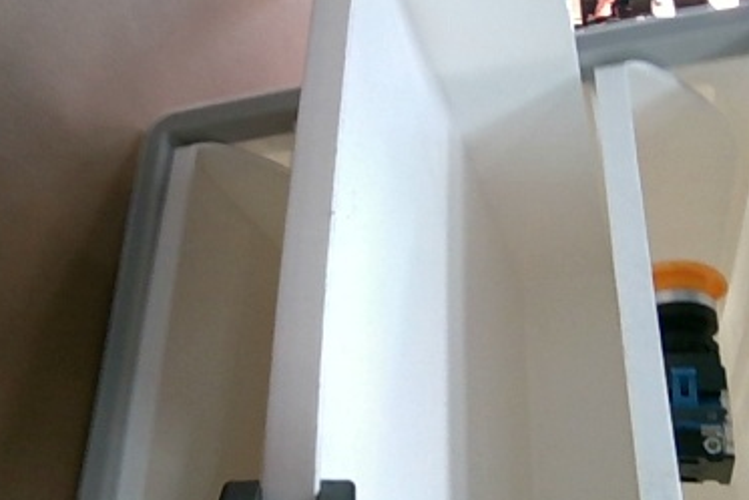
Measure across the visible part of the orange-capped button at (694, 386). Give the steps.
Actual span ≈ 8.2 cm
Opposite edges: (689, 262), (699, 481)
Span in the image = √((699 − 689)² + (481 − 262)²) = 219 px
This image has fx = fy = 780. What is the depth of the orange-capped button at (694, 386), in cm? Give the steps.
Distance from the camera = focal length × actual span ÷ span in the image = 780 × 8.2 ÷ 219 = 29.2 cm
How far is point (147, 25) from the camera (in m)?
0.392
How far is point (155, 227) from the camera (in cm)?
35.7
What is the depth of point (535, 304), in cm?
38.0
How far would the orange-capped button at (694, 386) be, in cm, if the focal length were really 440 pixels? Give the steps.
Distance from the camera = focal length × actual span ÷ span in the image = 440 × 8.2 ÷ 219 = 16.5 cm
